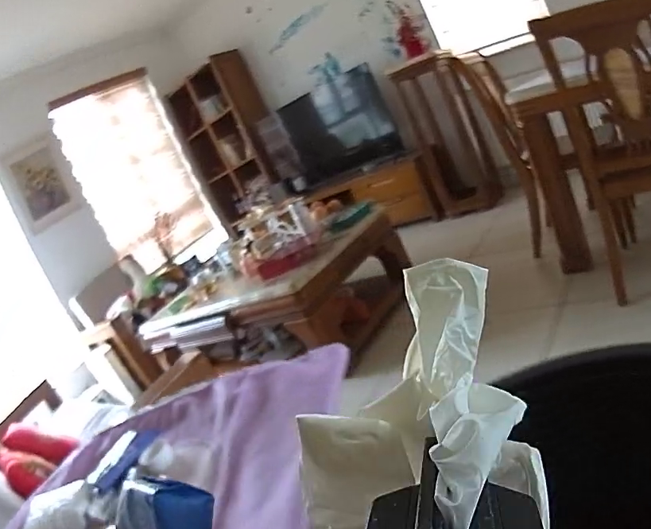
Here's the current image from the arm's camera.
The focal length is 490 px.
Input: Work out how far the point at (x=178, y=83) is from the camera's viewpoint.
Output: Around 4.733 metres.
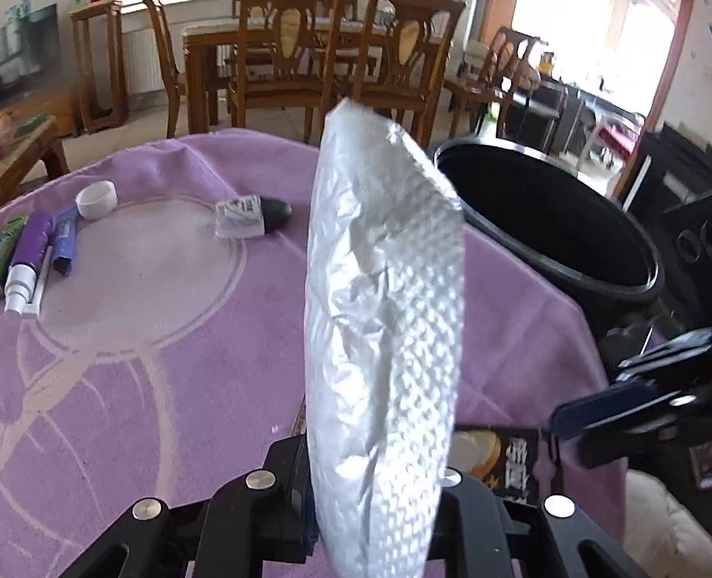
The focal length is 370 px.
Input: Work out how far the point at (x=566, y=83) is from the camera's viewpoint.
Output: Around 2.457 metres.
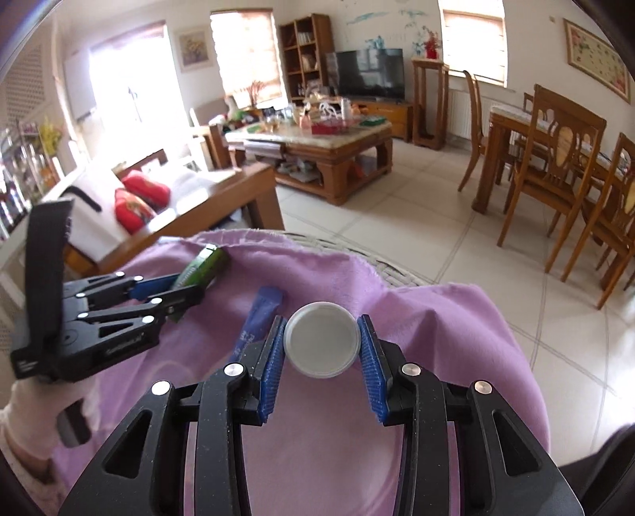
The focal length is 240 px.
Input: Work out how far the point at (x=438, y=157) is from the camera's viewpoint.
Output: Around 2.260 metres.
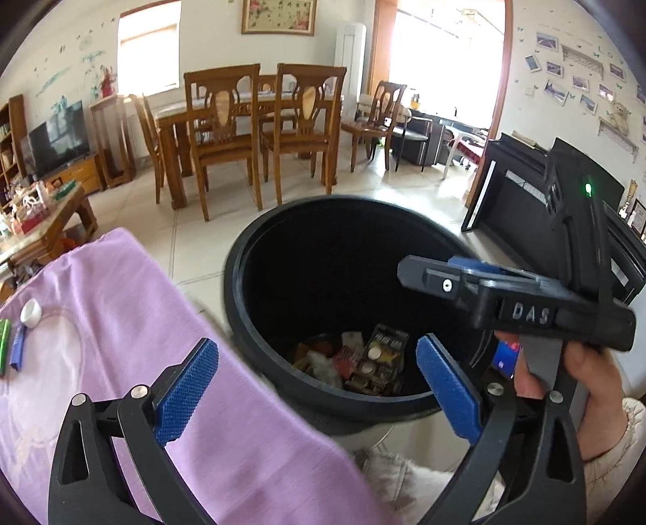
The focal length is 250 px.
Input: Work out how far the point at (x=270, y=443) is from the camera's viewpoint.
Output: Around 0.115 metres.
